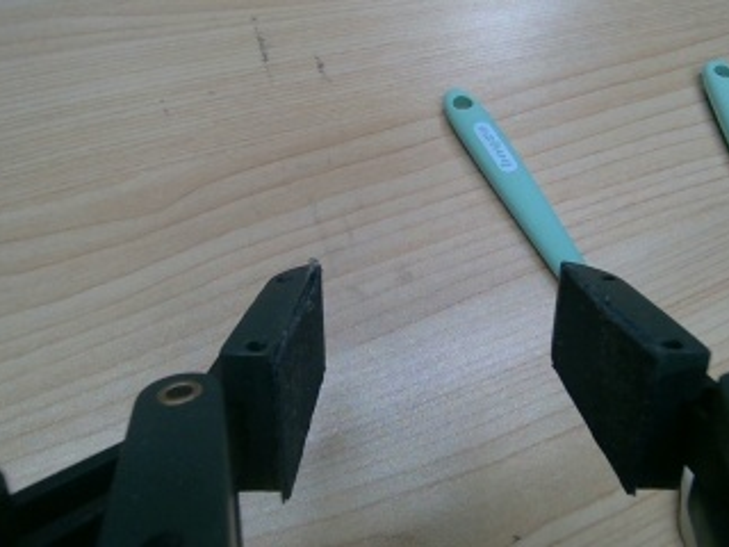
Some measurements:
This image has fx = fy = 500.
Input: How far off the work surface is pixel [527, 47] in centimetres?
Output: Its height is 0.0 cm.
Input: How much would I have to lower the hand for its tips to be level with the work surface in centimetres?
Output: I'd estimate 4.6 cm.
